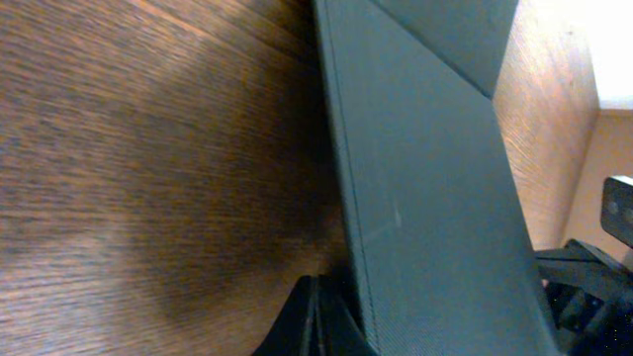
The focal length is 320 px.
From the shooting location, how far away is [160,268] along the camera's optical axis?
0.319 feet

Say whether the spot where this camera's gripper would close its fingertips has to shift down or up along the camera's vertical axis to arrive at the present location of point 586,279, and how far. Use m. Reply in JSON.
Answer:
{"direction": "down", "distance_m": 0.034}

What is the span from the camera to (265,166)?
0.116 metres

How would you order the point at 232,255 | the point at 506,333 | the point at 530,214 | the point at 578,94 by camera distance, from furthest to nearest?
the point at 578,94, the point at 530,214, the point at 506,333, the point at 232,255

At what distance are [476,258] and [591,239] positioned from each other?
33.37 inches

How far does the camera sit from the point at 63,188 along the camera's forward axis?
0.252 ft

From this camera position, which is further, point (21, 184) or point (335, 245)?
point (335, 245)

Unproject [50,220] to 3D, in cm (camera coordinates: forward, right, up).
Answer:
(7.6, -6.4, -1.0)

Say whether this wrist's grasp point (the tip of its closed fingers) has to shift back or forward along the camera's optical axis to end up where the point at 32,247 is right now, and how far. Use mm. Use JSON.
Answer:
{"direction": "back", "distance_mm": 20}

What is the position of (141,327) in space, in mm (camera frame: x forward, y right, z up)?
(97, -53, -45)

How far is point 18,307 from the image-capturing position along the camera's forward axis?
0.246 feet

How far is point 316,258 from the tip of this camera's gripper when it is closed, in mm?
49

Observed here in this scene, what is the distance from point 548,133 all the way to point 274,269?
0.446 metres

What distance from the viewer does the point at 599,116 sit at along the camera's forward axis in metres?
0.769

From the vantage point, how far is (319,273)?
14.9cm

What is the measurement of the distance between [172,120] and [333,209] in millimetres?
80

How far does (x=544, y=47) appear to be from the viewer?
0.331 metres

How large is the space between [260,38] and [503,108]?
0.255 metres

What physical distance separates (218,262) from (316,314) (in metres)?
0.053

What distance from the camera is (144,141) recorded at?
0.286 feet

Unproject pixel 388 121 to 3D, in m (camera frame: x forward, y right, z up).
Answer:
(0.126, 0.028, 0.023)

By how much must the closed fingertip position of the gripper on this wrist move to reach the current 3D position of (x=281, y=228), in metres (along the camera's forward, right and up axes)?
(0.032, -0.013, 0.014)

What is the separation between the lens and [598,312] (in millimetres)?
212

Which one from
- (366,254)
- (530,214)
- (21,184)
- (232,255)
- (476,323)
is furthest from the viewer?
(530,214)

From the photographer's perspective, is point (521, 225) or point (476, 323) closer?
point (476, 323)

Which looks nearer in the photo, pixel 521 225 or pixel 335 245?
pixel 335 245

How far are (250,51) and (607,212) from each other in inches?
11.21
